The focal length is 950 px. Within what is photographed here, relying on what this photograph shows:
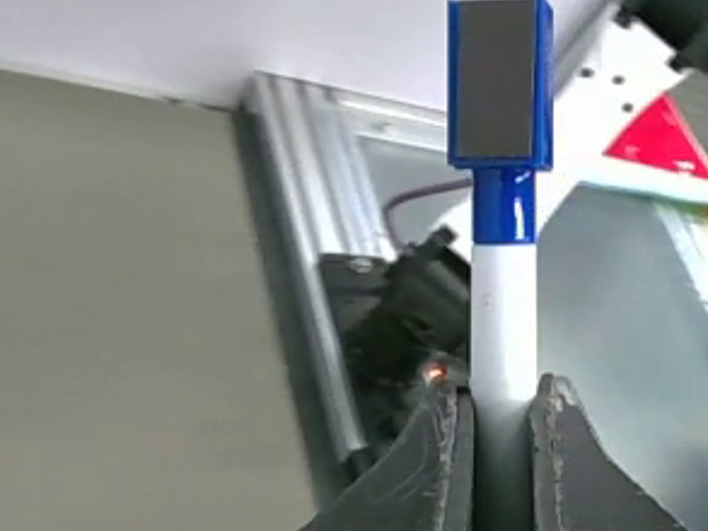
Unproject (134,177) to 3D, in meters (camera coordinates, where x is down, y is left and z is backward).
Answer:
(-0.069, 0.168, -0.770)

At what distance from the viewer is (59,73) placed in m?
0.809

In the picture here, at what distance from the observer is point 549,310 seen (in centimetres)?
90.9

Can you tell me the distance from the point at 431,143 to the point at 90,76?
0.336 meters

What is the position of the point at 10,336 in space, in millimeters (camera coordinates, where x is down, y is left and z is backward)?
(45, 216, -639)

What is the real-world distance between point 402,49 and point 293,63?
10.7 cm

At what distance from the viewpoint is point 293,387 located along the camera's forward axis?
0.717 meters

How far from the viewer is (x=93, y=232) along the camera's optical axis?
71.7cm

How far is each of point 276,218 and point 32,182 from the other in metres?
0.193

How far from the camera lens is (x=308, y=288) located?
0.774m

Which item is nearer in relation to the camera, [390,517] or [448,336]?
[390,517]

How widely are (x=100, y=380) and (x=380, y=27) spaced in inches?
17.21

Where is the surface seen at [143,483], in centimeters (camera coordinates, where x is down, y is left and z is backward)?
(13.7, 12.9, -61.6)

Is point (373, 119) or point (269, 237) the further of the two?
point (373, 119)

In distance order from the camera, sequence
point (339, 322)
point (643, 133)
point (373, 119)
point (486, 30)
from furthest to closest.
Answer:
point (643, 133)
point (373, 119)
point (339, 322)
point (486, 30)

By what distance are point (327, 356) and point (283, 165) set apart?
203 mm

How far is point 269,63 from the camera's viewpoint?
35.83 inches

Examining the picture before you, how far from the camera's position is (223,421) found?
0.672m

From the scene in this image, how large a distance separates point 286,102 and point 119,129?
0.570 feet

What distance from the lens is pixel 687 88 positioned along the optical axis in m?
3.353

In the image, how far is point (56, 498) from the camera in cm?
58.6

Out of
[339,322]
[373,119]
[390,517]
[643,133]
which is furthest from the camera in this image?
[643,133]
